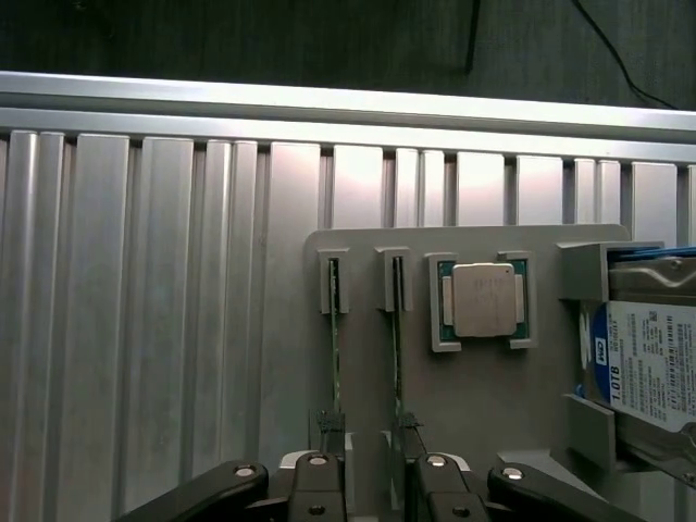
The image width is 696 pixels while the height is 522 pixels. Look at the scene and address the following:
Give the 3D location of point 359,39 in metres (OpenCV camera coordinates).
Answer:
(0.033, -0.606, 1.138)

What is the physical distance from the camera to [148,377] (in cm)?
26.0

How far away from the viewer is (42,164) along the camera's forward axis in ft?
0.858

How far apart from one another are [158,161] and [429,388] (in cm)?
21.9

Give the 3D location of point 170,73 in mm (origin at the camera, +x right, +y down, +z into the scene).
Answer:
(-456, -497, 1095)

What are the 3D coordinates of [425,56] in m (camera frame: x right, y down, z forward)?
(0.213, -0.568, 1.151)

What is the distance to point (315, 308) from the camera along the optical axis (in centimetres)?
26.2

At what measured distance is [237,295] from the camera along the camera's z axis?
26.5 centimetres

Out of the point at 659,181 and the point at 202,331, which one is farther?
the point at 659,181

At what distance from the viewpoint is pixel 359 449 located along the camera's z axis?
10.09 inches

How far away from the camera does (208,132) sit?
10.55 inches

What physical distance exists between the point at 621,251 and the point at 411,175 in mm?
127

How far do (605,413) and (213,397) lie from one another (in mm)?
225

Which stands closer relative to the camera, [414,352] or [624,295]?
[624,295]

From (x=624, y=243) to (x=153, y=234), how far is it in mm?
274

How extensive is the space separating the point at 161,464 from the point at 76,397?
66mm

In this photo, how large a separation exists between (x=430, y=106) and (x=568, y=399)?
20.6cm

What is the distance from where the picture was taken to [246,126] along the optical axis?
27.0cm

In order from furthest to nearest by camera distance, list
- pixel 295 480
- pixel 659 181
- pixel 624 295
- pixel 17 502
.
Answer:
pixel 659 181 > pixel 17 502 > pixel 624 295 > pixel 295 480

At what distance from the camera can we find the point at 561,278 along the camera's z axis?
0.269 metres

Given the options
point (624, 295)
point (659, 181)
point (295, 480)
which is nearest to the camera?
point (295, 480)

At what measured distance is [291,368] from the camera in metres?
0.263
